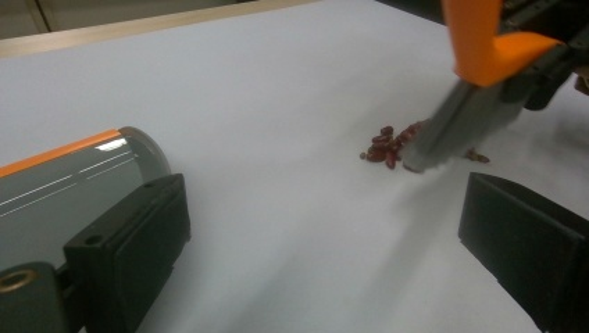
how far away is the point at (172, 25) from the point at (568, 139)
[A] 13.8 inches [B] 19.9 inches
B
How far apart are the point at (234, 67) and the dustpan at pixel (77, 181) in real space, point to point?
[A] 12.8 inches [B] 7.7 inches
B
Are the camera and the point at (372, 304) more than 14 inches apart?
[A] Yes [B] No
B
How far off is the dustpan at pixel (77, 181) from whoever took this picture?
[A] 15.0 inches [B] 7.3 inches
B
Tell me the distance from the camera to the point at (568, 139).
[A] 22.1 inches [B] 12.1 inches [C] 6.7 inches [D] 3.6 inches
B
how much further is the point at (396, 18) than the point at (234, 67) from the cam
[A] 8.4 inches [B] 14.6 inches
A
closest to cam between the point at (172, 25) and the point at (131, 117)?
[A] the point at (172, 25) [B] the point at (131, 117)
B
